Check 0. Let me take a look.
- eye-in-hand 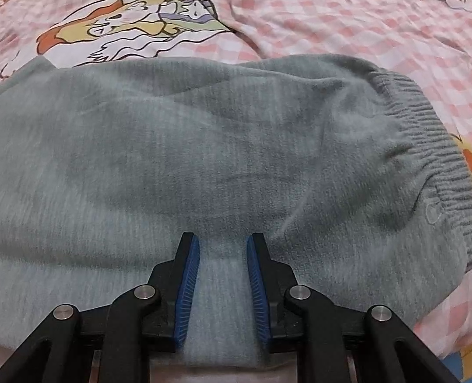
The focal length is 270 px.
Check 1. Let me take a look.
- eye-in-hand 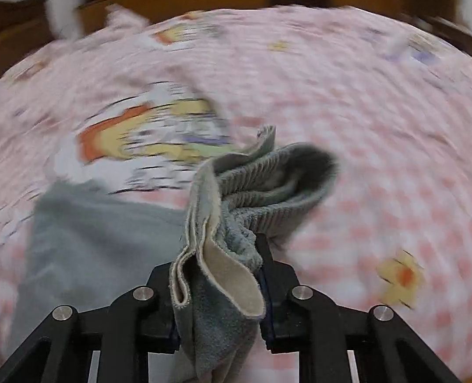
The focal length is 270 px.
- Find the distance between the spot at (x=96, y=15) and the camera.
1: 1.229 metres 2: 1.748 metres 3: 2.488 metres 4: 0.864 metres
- 2
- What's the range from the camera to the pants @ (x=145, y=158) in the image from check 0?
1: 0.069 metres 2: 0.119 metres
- 2
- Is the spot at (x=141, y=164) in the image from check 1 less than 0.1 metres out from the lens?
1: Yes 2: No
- 2
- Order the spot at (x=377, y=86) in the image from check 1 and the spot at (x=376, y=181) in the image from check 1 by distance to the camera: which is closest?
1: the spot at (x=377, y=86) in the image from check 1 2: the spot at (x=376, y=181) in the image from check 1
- 2
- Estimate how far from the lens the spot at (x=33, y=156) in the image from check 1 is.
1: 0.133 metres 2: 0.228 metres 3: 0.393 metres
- 3
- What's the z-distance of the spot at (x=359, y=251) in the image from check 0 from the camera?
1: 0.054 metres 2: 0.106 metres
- 2
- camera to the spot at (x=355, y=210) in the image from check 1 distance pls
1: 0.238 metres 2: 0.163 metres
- 1
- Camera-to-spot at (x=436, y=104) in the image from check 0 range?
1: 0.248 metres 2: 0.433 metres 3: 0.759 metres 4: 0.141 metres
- 4
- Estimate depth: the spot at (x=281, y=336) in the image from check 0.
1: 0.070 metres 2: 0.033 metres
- 1
